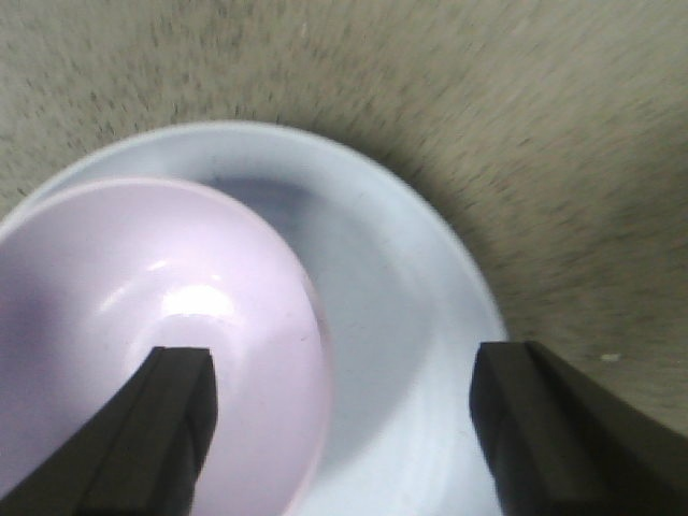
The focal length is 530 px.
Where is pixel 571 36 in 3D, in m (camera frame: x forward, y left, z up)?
(0.260, -0.110, 0.099)

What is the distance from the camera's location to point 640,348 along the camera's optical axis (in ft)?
0.736

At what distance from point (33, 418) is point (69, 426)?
1.4cm

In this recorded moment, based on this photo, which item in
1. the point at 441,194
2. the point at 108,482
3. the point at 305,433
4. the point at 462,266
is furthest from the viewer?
the point at 441,194

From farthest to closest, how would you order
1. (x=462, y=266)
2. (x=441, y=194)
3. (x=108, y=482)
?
(x=441, y=194) > (x=462, y=266) > (x=108, y=482)

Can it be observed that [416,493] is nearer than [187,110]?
Yes

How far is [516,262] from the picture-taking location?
0.769 ft

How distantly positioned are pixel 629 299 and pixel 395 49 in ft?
0.513

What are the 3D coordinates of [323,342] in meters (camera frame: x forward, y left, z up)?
(0.174, 0.007, -0.033)

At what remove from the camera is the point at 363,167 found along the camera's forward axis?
8.72 inches

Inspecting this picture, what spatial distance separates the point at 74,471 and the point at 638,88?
269mm

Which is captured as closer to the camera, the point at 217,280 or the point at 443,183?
the point at 217,280

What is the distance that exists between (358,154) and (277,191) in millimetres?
45

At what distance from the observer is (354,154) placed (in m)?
0.225

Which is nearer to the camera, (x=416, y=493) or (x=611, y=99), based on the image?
(x=416, y=493)

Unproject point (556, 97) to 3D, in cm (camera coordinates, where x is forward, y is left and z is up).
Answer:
(25.3, -10.0, 6.7)

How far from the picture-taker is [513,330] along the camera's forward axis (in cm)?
22.9

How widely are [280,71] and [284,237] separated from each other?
8.9 cm

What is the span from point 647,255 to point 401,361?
117 mm

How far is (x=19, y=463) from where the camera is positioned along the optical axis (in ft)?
0.630

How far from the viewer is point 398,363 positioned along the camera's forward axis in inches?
8.67

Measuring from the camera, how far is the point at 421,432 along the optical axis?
214 mm

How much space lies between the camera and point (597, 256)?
9.20 inches
